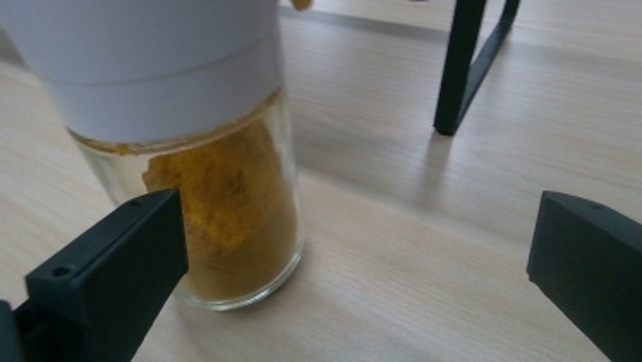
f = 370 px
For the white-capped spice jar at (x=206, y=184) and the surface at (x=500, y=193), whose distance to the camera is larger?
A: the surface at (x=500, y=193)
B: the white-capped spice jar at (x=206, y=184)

A

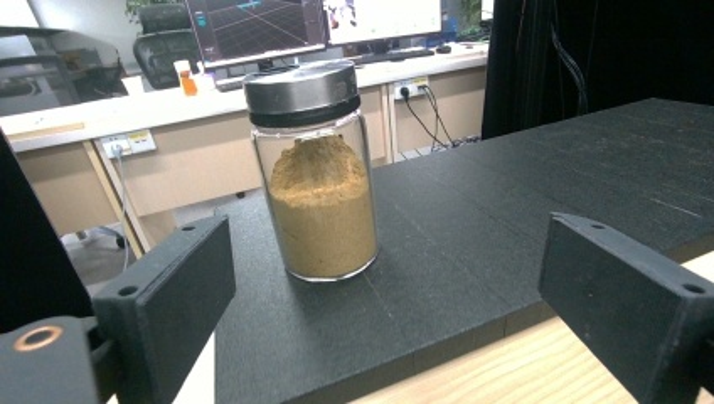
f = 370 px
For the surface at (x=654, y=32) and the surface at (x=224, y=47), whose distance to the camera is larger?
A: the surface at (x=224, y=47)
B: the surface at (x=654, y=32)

A

